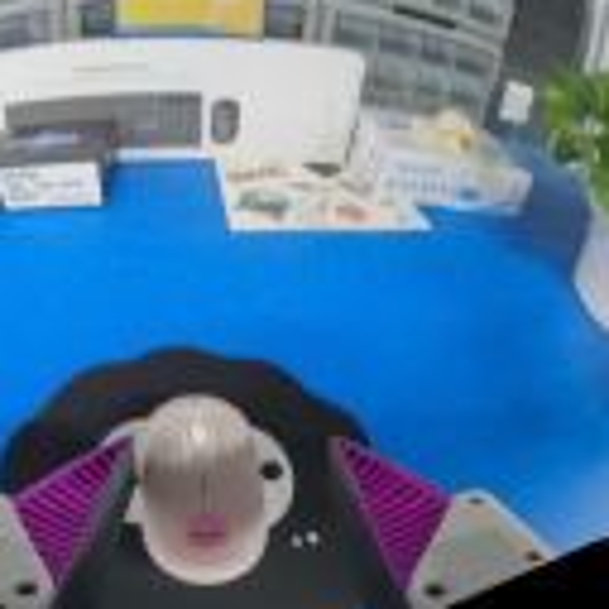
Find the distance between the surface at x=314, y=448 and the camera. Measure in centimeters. Roughly 23.3 cm from the viewpoint.
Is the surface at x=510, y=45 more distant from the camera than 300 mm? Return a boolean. true
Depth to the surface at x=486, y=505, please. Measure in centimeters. It's about 9.9 cm away.
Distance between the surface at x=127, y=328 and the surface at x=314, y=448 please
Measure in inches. Approximately 5.8 in.
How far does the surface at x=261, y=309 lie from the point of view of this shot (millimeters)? I'd estimate 306 mm.
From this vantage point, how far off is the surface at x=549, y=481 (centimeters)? Around 24.1 cm.
